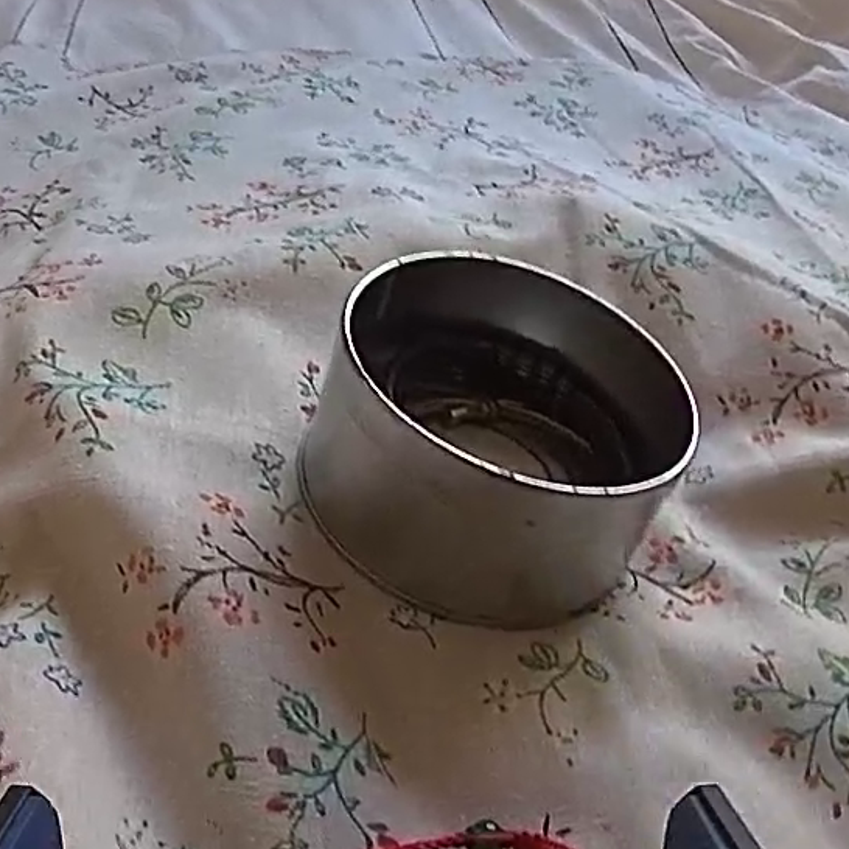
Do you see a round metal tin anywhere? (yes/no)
yes
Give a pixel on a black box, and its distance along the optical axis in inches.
There isn't a black box in this view.
